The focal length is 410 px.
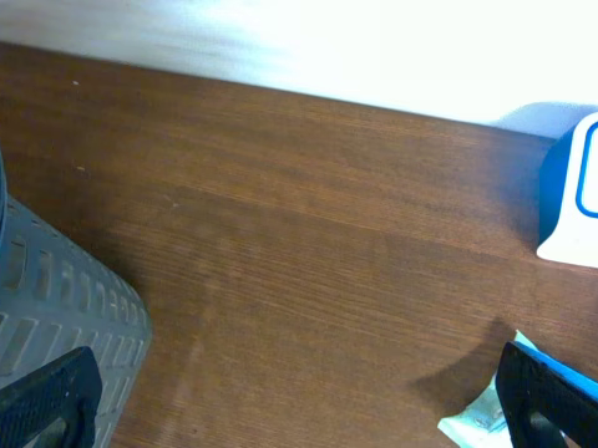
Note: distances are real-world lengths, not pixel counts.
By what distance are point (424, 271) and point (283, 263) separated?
5.63 inches

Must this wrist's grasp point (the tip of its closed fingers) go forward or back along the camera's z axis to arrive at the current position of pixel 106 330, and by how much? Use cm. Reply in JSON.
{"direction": "forward", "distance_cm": 18.7}

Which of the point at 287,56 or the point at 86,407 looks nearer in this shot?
the point at 86,407

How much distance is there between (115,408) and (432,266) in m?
0.324

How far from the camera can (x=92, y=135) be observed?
49.2cm

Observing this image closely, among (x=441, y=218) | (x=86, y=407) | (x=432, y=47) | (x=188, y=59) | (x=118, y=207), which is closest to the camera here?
(x=86, y=407)

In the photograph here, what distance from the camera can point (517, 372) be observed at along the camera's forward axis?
8.7 cm

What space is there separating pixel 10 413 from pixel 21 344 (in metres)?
0.161

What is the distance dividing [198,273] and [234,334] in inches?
2.93

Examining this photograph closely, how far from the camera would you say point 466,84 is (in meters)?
0.411

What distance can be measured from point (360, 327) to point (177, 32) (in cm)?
37.8

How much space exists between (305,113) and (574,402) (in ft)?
1.457

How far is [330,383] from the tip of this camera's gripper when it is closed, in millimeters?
305

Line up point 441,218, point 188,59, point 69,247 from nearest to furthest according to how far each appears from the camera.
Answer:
point 69,247 < point 441,218 < point 188,59

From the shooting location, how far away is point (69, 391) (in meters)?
0.083

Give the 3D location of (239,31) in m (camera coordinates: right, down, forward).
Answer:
(-0.063, -0.205, 0.430)

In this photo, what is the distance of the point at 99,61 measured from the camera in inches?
20.93

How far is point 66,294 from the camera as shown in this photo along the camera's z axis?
231 mm

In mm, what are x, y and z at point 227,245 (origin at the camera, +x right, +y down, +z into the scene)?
(-76, 23, 430)

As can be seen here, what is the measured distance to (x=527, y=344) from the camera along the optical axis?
37.5 cm

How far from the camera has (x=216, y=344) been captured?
396mm

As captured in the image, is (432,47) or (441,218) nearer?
(432,47)

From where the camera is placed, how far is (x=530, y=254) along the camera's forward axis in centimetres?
40.5

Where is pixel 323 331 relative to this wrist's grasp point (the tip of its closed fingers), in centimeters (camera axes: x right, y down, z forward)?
(2.4, 7.1, 29.8)

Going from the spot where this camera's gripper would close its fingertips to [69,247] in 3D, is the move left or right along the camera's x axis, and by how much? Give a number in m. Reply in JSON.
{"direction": "left", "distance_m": 0.145}

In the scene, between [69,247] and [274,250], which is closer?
[69,247]

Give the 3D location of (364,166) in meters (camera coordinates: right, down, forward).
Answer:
(0.073, -0.064, 0.452)
